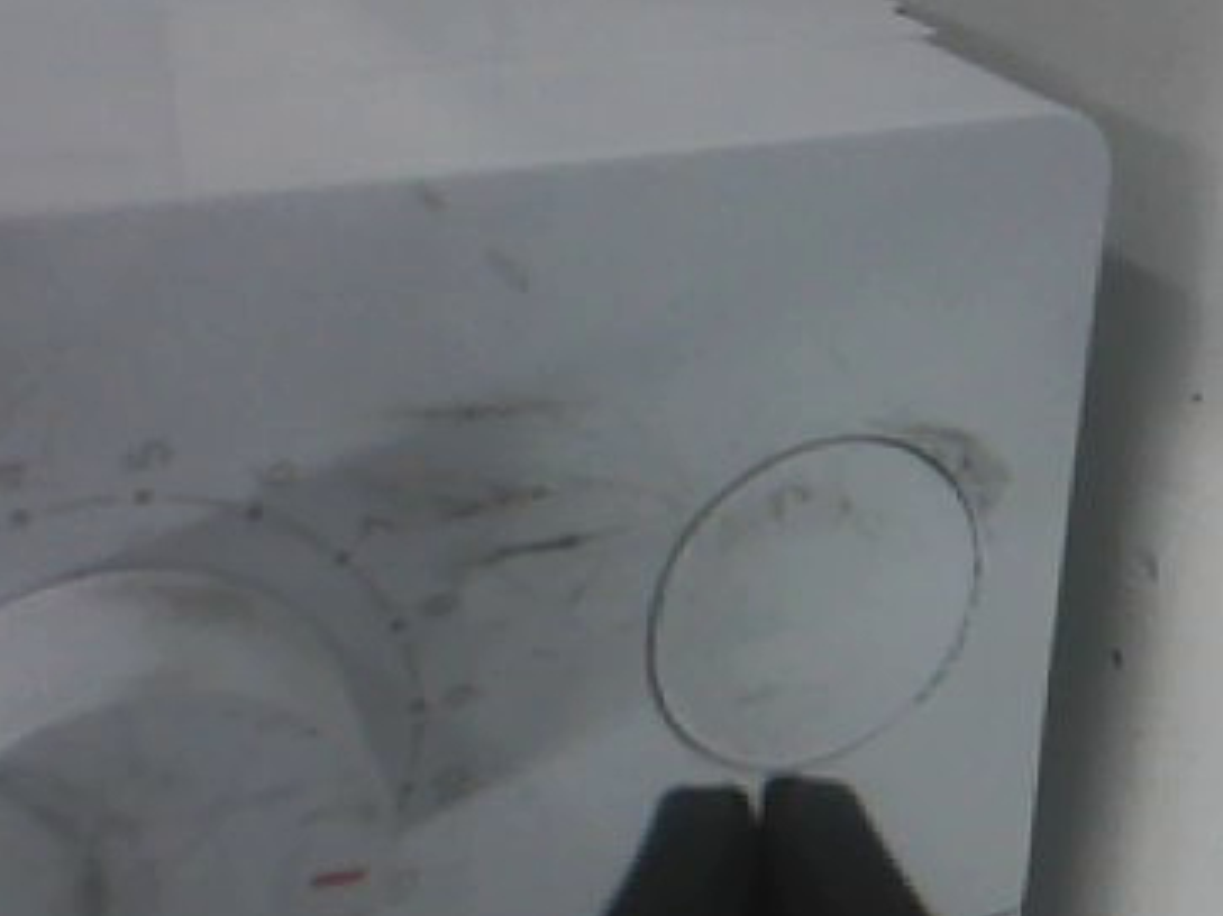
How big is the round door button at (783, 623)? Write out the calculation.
Physical span ≈ 3.6 cm
Edges: (660, 714), (965, 492)
Span in the image = sqrt((965 - 660)^2 + (714 - 492)^2) = 377 px
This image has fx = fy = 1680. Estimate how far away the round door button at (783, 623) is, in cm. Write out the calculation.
Depth = focal length * physical span / span in the image = 1680 * 3.6 / 377 = 16.0 cm
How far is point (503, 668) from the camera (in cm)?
14.8
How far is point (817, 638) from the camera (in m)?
0.162
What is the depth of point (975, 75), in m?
0.164
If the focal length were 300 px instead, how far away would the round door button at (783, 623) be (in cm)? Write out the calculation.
Depth = focal length * physical span / span in the image = 300 * 3.6 / 377 = 2.9 cm
